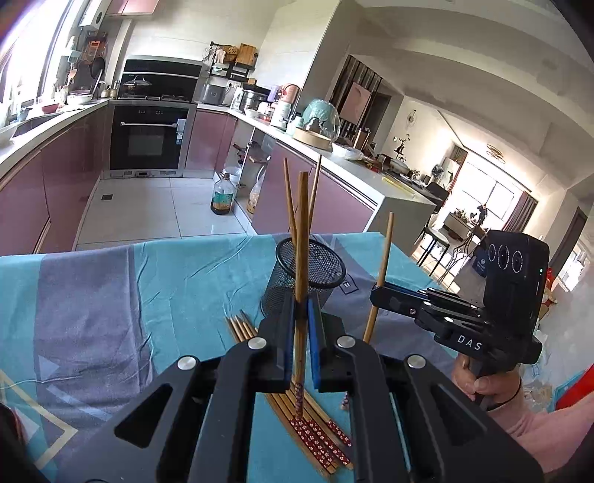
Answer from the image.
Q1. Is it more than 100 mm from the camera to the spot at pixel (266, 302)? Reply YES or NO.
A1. YES

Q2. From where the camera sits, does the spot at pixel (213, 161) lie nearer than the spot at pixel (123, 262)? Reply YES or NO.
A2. NO

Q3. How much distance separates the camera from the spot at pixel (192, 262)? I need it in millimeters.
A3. approximately 306 mm

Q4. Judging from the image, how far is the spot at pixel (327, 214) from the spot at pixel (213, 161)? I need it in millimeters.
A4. approximately 1705 mm

